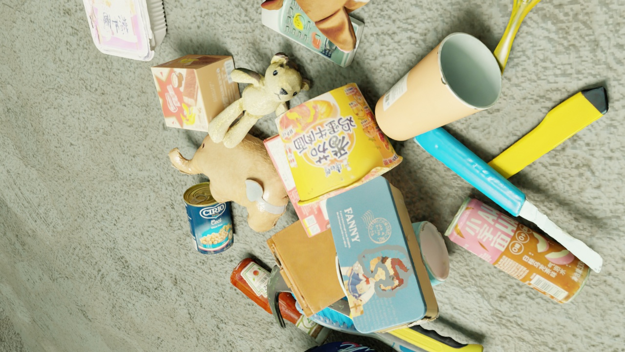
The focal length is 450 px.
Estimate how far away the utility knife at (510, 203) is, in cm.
49.0
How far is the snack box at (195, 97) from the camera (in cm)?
66.5
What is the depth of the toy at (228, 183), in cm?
70.2
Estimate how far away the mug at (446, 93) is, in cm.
46.9
